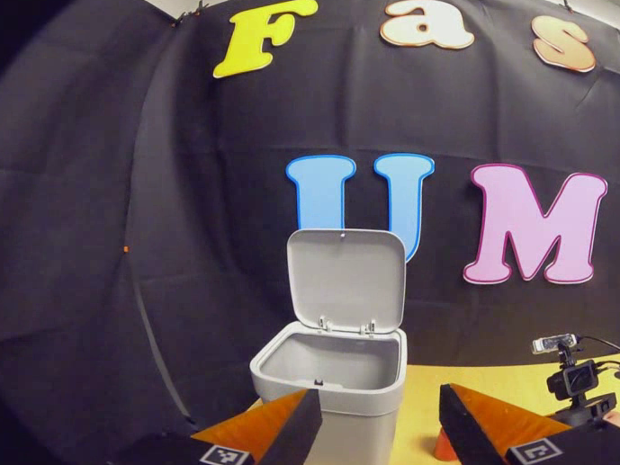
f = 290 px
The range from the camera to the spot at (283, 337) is 45 cm.
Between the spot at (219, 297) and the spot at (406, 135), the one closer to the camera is the spot at (406, 135).
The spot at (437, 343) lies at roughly 66 cm from the camera.
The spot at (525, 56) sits 43 cm from the camera.
